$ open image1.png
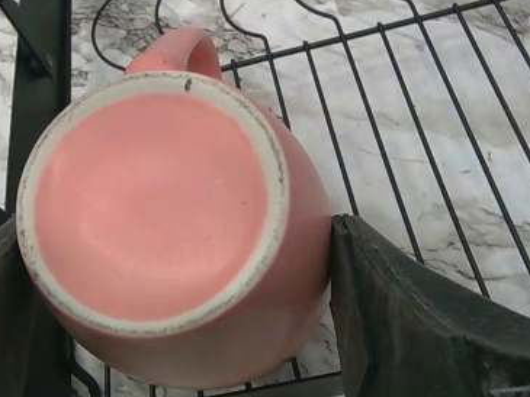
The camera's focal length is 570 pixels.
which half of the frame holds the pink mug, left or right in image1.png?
left

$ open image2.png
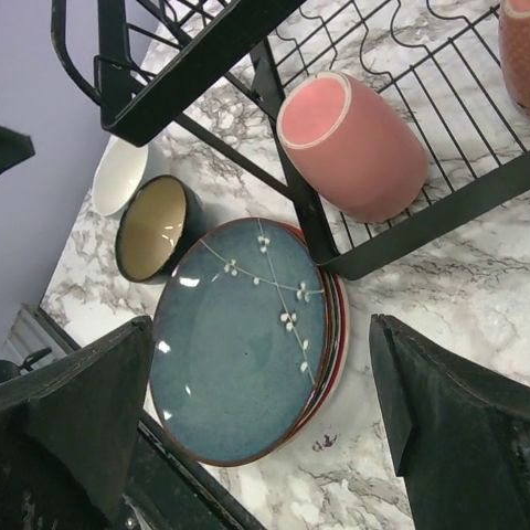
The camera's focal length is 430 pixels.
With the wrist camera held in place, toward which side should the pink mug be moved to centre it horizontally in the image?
left

